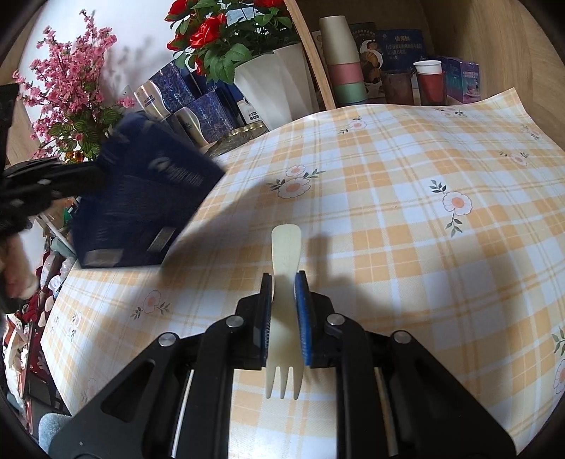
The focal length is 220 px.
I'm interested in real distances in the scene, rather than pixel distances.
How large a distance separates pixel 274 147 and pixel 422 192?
0.855 ft

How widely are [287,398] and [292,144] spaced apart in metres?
0.343

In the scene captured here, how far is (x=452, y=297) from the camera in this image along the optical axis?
0.341ft

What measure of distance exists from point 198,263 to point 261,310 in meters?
0.152

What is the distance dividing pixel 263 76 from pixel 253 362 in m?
0.428

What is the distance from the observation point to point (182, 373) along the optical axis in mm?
61

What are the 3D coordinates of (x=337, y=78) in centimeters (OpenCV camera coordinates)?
(10.6, -28.4, 34.1)

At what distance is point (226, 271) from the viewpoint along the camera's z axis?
19.5 cm

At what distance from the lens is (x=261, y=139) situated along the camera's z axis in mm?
411

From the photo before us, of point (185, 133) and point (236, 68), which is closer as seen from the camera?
point (236, 68)

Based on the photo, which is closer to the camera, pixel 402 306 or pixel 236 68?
pixel 402 306

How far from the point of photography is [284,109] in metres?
0.397

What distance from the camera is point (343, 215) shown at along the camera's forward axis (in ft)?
0.632

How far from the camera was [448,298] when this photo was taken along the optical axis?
0.105 metres

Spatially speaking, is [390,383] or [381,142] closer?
[390,383]

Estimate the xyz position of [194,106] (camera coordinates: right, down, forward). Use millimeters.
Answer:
(-280, -381, 579)

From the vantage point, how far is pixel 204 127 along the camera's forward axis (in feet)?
2.092
